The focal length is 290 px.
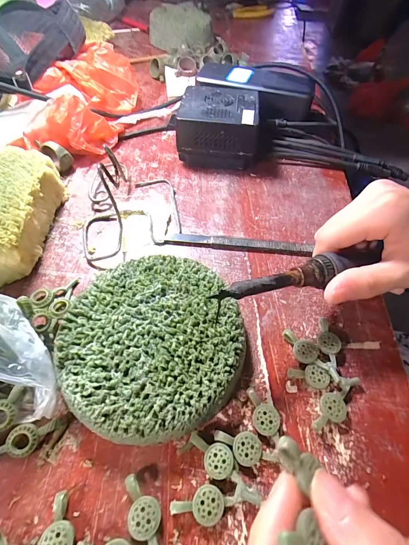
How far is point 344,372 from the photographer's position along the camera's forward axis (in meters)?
0.177

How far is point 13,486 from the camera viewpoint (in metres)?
0.150

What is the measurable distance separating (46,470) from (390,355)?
0.200 metres

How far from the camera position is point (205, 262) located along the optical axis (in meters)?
0.223

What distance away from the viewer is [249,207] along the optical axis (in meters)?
0.256

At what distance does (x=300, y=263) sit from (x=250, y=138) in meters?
0.127

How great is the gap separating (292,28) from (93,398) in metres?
0.749

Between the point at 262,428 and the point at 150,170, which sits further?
the point at 150,170

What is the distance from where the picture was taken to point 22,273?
206mm

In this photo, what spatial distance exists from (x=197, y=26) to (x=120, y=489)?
1.929 feet

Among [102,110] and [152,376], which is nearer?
[152,376]

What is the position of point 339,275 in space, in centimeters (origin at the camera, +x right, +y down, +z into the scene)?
(7.9, 0.1, 16.7)

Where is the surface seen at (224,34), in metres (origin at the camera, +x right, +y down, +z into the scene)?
(0.040, -0.464, 0.519)

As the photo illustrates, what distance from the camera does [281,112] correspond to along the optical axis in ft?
0.967

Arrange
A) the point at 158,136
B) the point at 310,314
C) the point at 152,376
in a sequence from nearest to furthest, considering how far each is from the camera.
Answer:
the point at 152,376 < the point at 310,314 < the point at 158,136

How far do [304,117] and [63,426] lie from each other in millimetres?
332

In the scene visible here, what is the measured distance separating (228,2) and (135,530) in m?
0.844

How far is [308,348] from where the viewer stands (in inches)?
7.02

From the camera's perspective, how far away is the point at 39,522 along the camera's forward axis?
5.63 inches

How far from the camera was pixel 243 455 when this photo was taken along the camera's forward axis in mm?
150

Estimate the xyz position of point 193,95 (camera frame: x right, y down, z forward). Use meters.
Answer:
(-0.011, -0.178, 0.275)

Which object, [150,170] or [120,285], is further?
[150,170]

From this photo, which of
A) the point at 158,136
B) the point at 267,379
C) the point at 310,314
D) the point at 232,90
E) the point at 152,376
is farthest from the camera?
the point at 158,136
